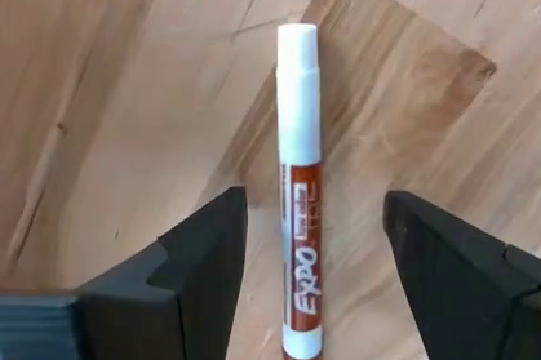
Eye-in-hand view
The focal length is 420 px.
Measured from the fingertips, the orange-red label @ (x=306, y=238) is 0.4 in away.
